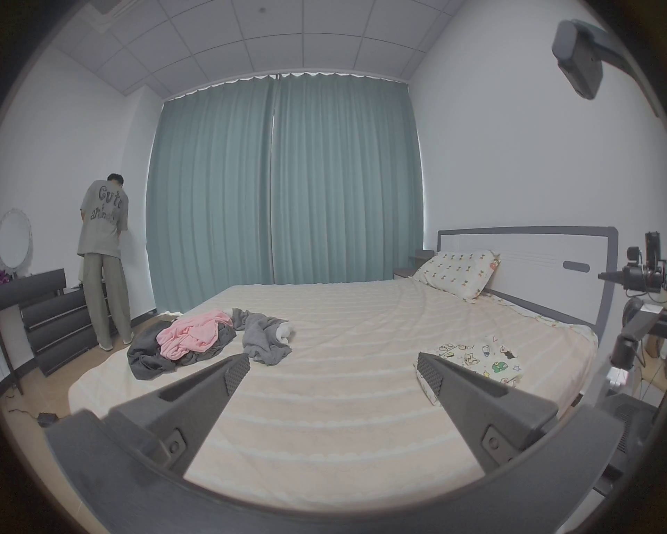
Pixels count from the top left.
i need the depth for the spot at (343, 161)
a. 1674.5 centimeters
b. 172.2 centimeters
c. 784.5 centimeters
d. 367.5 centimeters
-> b
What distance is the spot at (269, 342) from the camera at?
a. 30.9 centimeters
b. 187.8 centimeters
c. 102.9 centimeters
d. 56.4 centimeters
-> d
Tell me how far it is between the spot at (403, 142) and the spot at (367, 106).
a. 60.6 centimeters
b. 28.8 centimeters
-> a
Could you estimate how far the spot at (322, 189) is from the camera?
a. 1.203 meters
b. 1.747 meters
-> b
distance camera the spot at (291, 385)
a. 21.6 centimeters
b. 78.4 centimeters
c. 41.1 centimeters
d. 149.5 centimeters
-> c
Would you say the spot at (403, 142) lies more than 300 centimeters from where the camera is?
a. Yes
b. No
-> b
